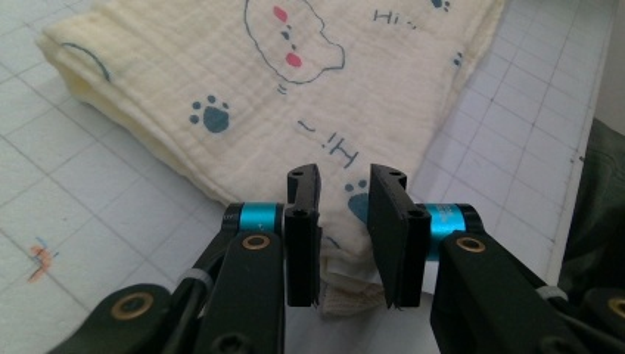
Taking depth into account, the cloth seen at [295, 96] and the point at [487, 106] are 10.1 cm apart.
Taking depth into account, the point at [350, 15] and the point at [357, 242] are 12.8 cm apart.
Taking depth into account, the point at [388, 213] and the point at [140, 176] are 8.9 cm apart.
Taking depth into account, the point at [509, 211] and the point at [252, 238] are 11.7 cm apart.
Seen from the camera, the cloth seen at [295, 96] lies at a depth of 14.1 cm.
